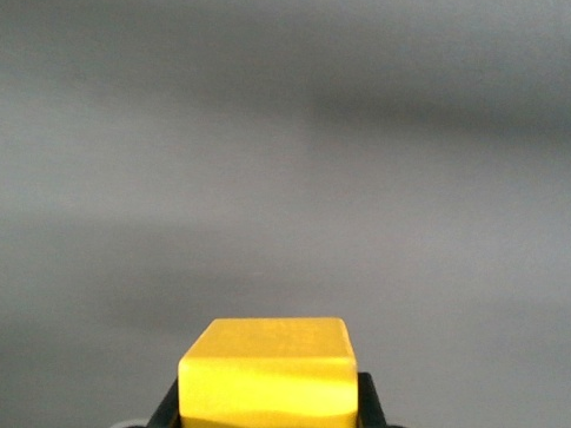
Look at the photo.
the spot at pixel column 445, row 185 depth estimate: 40 centimeters
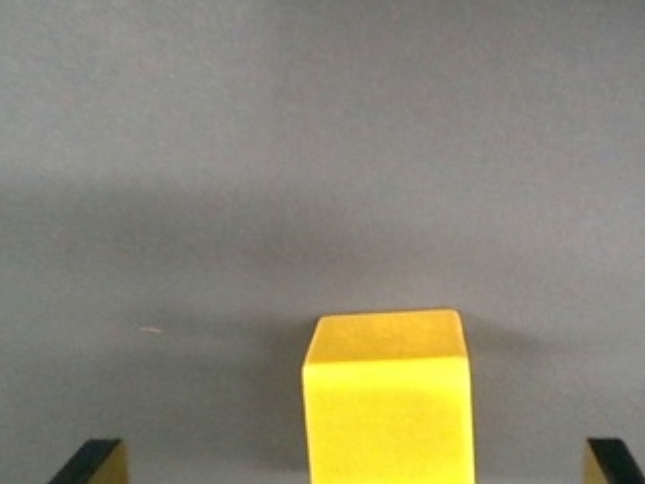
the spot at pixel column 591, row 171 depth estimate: 26 centimeters
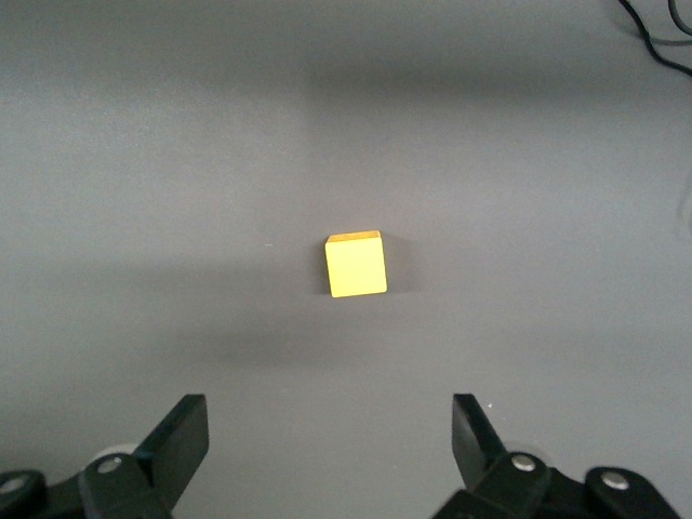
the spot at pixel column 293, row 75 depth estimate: 38 centimeters
